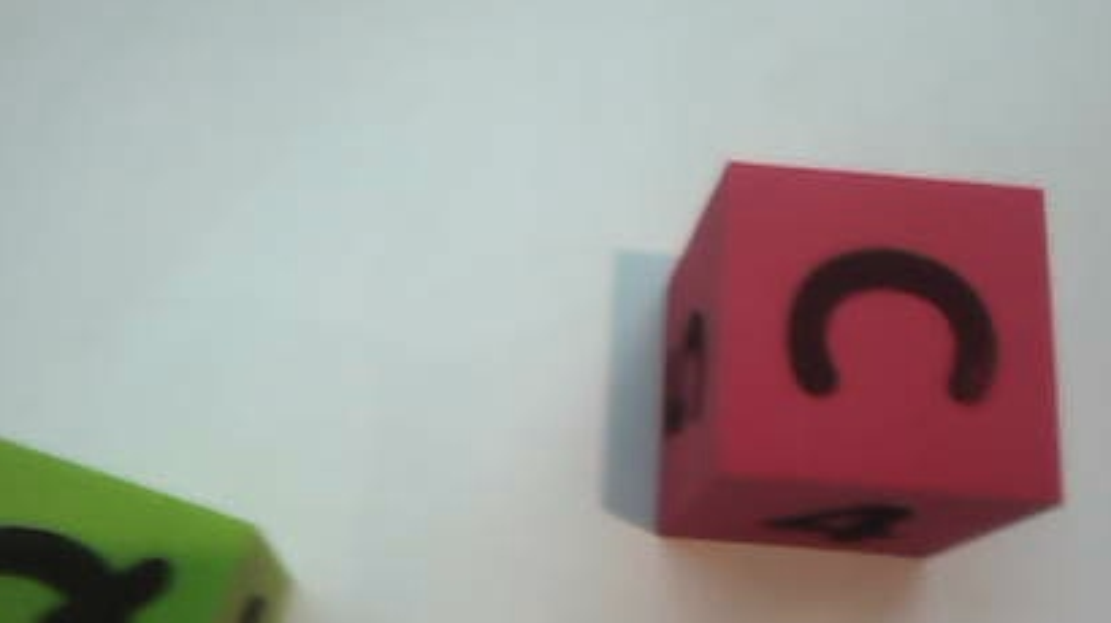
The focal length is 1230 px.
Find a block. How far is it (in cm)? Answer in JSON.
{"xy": [860, 364], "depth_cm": 18.2}
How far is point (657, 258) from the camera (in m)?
0.239
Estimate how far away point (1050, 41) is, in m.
0.262
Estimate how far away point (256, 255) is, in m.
0.233
